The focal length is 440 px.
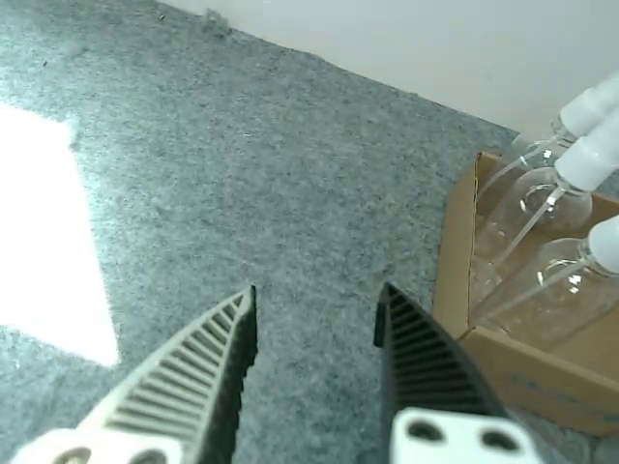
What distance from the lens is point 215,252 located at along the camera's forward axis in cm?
27.7

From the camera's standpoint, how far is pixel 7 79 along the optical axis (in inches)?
13.63

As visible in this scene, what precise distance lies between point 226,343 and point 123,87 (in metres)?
0.333

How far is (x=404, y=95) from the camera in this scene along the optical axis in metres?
0.454

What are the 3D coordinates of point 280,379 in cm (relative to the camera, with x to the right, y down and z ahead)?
(-1.5, 7.7, 23.3)

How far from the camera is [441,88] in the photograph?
0.452m

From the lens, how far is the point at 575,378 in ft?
0.695

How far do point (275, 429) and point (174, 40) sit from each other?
1.235 feet

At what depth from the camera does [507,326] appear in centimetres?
23.8

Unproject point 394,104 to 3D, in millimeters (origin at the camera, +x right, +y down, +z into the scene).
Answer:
(86, -131, 438)

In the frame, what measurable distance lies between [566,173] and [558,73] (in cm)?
24.3

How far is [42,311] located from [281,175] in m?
0.182

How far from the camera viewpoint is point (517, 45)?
0.401 metres

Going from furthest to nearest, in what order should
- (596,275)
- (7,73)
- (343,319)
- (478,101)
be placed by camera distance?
(478,101) → (7,73) → (343,319) → (596,275)

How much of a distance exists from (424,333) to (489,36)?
15.18 inches

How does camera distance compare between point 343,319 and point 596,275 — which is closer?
point 596,275

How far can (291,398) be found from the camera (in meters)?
0.228

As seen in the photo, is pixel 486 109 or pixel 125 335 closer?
pixel 125 335

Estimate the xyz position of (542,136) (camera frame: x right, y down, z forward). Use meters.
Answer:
(0.142, -0.060, 0.266)

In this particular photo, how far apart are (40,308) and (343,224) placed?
0.636ft

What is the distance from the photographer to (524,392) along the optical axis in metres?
0.237

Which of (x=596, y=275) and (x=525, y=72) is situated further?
(x=525, y=72)

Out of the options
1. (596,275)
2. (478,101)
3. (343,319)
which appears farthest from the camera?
(478,101)
